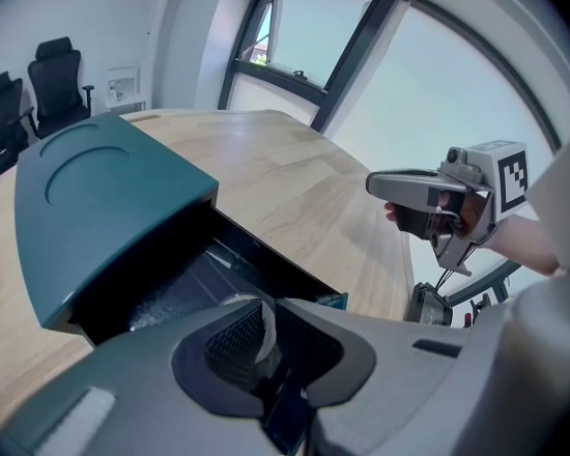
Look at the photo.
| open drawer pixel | (x=184, y=283) |
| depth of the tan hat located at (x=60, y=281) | Not in the image |
